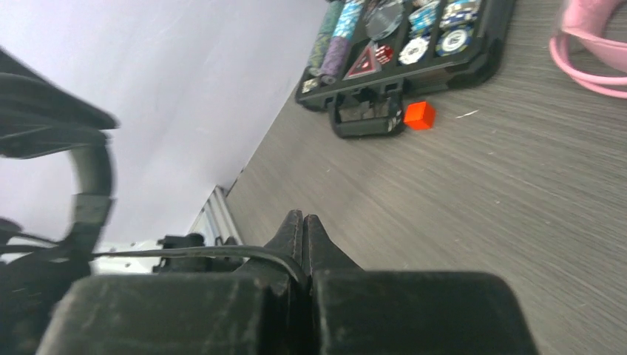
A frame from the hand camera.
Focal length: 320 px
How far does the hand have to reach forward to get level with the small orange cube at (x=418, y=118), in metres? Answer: 0.223 m forward.
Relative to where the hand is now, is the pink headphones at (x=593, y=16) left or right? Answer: My answer: right.
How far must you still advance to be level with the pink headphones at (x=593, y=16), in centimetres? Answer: 20.4 cm more.
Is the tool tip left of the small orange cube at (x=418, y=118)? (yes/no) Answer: yes
